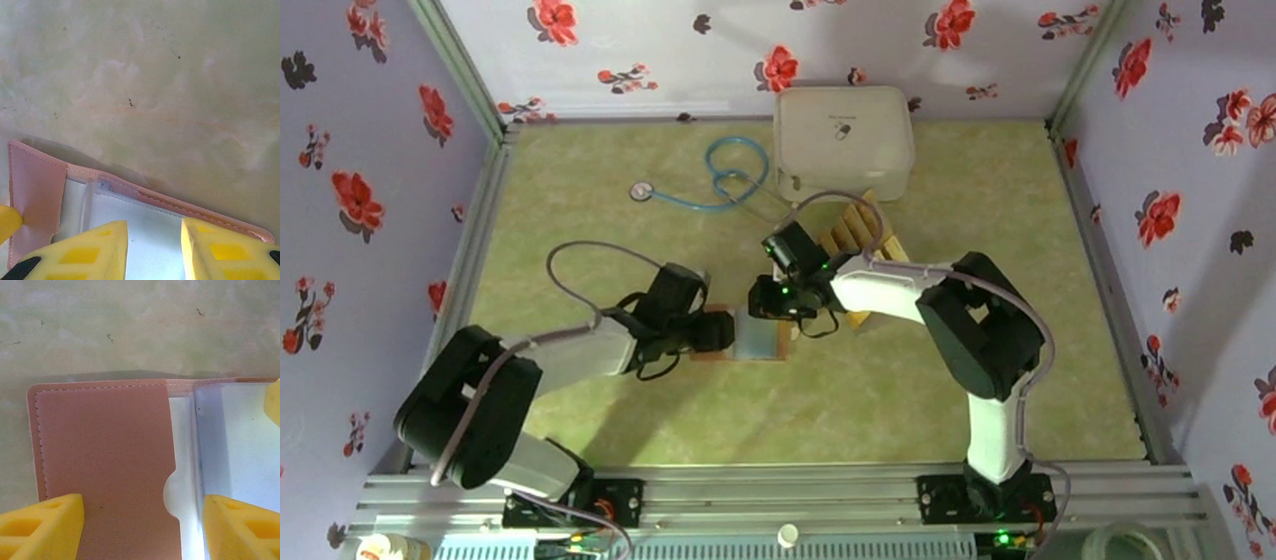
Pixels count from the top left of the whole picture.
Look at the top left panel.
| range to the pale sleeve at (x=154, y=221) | 109 millimetres. |
